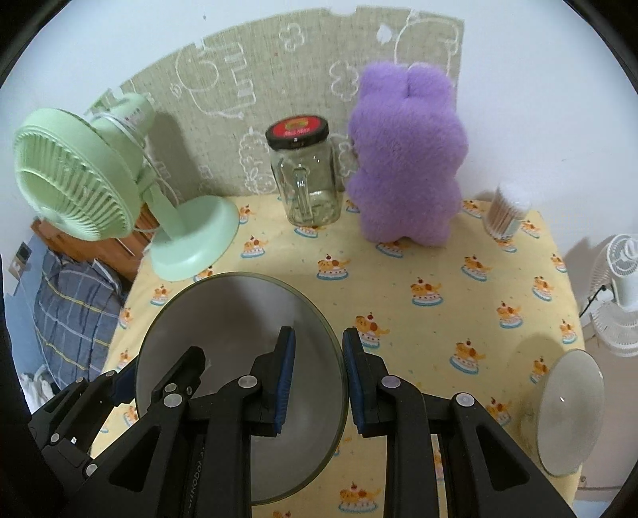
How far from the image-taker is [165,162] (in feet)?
1.140

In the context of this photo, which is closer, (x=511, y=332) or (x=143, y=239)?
(x=511, y=332)

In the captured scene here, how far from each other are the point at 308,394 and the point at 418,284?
0.195m

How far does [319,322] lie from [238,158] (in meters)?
0.332

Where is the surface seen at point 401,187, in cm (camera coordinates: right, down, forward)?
(8.7, -8.8, 23.3)

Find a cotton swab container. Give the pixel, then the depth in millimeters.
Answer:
(507,210), 240 millimeters

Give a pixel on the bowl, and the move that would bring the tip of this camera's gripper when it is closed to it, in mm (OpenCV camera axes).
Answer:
(235,318), offset (-51, -9, 13)

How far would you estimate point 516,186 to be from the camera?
0.241m

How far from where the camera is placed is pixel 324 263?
29.8cm

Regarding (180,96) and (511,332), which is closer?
(511,332)

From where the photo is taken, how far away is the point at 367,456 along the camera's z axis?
17.8 cm

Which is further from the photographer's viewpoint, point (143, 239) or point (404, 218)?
point (143, 239)

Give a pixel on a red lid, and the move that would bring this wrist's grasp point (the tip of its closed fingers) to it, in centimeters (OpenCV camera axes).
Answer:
(299, 131), offset (-2.0, -18.6, 9.8)

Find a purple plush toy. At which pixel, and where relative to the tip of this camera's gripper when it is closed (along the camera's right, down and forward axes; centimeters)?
[406, 159], offset (8.7, -15.0, 8.5)

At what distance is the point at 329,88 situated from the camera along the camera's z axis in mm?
238

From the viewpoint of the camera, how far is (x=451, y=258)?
27.6 centimetres

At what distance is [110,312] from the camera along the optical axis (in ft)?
1.989

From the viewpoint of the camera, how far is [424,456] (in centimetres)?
4.5

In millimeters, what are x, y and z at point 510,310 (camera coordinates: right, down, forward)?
(231, 45, 225)

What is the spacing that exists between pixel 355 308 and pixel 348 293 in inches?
0.79

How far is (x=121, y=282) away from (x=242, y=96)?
843 millimetres
